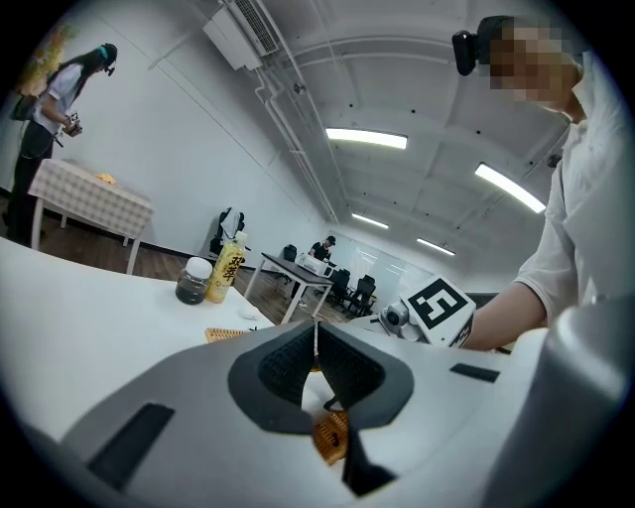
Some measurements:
[request] hey which is further back, the spot at pixel column 320, row 212 or the spot at pixel column 287, row 173
[reply] The spot at pixel column 320, row 212
[request] What depth does the camera see the spot at pixel column 352, row 210 at? [feet]
[reply] 18.2 feet
[request] Report the depth value at the spot at pixel column 296, row 143. [feet]
[reply] 7.9 feet
